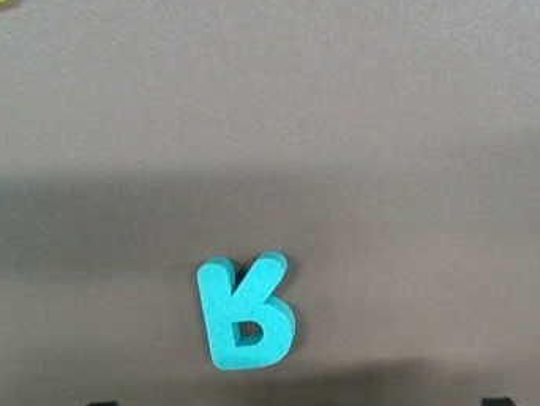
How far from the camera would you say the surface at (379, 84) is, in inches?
That's 6.5 in.
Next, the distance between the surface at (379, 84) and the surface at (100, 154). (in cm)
Looks like 8.3 cm.
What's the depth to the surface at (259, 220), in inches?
7.1 in from the camera.
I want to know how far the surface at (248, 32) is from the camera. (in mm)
Close to 169 mm.
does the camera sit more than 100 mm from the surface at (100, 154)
Yep.
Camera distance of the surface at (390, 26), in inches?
Depth: 6.4 in.
